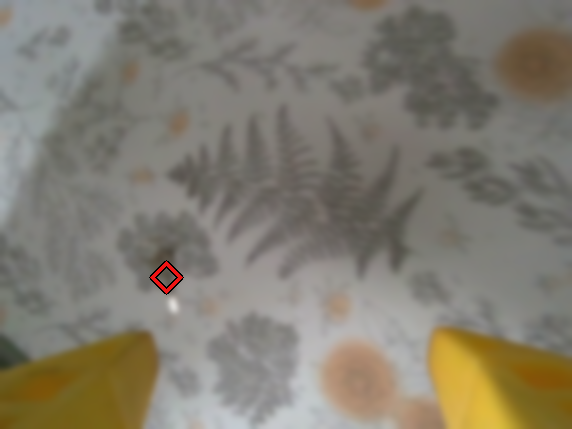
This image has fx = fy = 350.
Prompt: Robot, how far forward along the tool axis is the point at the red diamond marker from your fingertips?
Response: 11.5cm

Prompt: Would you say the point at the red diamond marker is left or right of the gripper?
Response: Left

